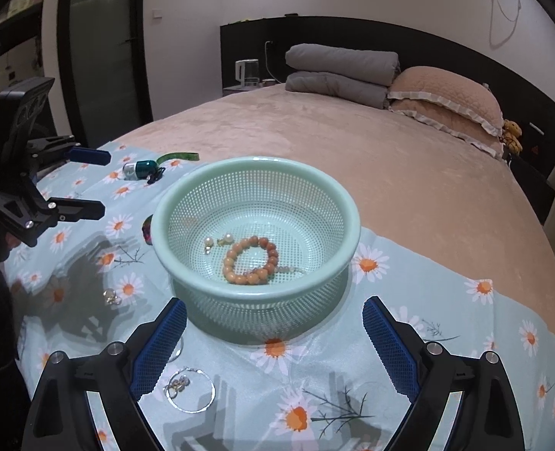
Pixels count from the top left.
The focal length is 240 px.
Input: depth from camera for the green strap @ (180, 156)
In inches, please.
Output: Somewhere near 18.7 inches.
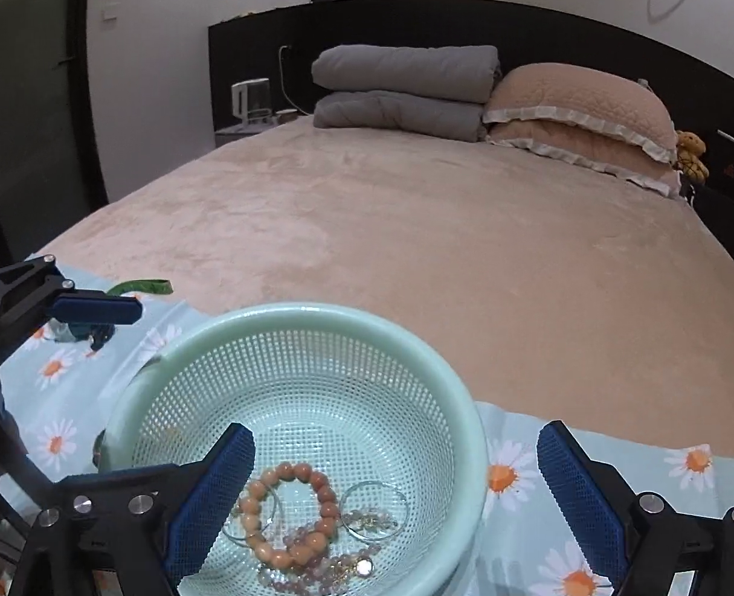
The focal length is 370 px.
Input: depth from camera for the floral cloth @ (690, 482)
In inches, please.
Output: Somewhere near 7.0 inches.
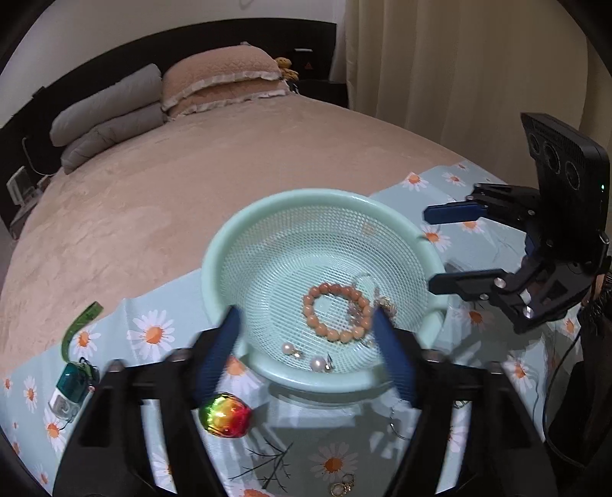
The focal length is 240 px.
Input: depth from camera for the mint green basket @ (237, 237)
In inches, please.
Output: Somewhere near 8.7 inches.
